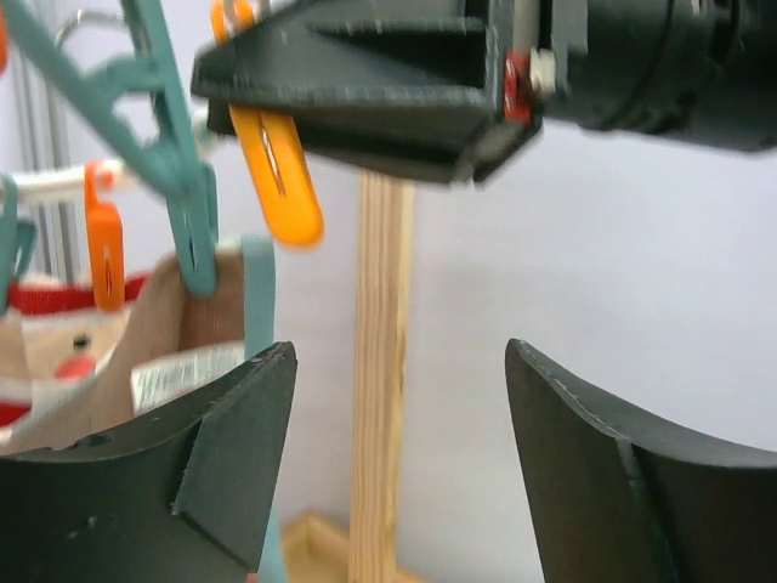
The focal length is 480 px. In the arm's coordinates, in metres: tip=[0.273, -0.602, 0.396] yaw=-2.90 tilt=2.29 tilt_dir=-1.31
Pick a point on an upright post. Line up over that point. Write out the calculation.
Upright post: pixel (383, 377)
Spot straight below the gripper: (397, 353)
Offset right in the picture: about -0.017 m
Offset up in the picture: about 0.246 m, ignoring height (the point only appears below the landing spot because of the viewpoint)
Picture right, in the arm's axes = (cos(yaw), sin(yaw)) = (cos(-2.90), sin(-2.90)) = (-0.971, -0.239)
Picture up, in the arm's axes = (-sin(yaw), cos(yaw)) = (0.239, -0.971)
Move = offset right * picture right + offset up * picture up = -0.017 * (-0.971, -0.239) + 0.246 * (0.239, -0.971) = (0.075, -0.235) m
New position = tip + move = (0.273, -0.602) + (0.075, -0.235) = (0.348, -0.837) m
Distance to move = sqrt(0.075^2 + (-0.235)^2) = 0.247 m
Lined up before the move (within 0.02 m)? 0.247 >= 0.02, so no
